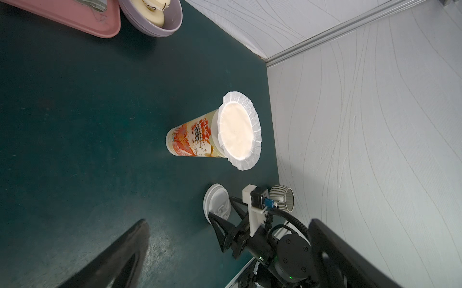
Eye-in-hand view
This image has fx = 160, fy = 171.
1. Do we move right or left to line up with the pink tray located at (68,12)?
Left
2. Determine if the end effector, advanced 10 centimetres along its pointing direction, would still be short of the pink tray. Answer yes or no.
Yes
